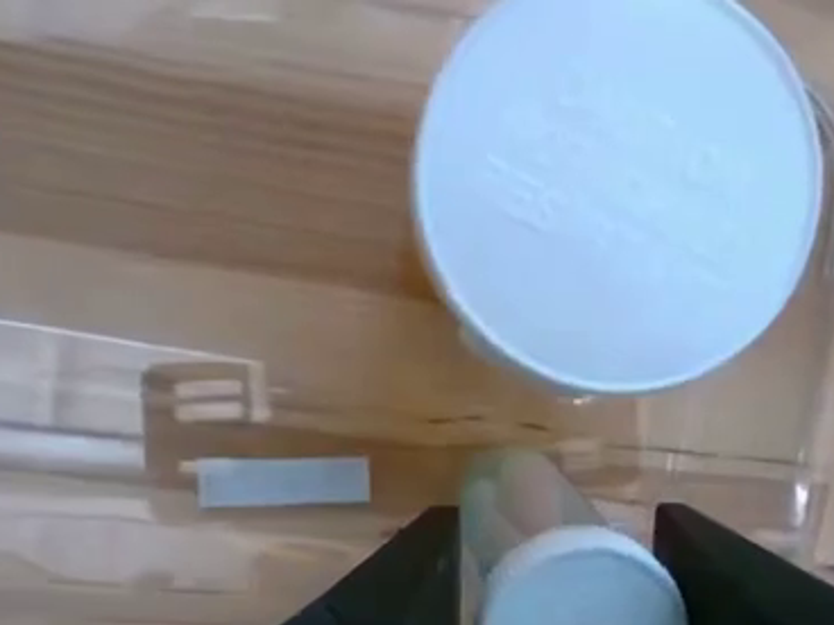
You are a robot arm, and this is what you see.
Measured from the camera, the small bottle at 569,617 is 8.5 centimeters away.
